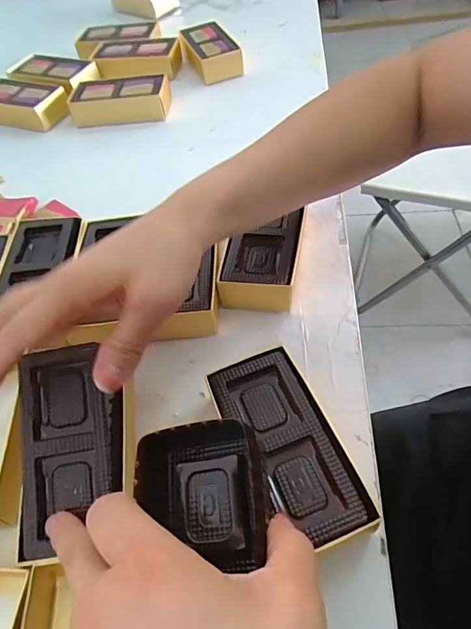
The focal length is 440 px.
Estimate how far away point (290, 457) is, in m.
0.239
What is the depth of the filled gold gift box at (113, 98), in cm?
53.4
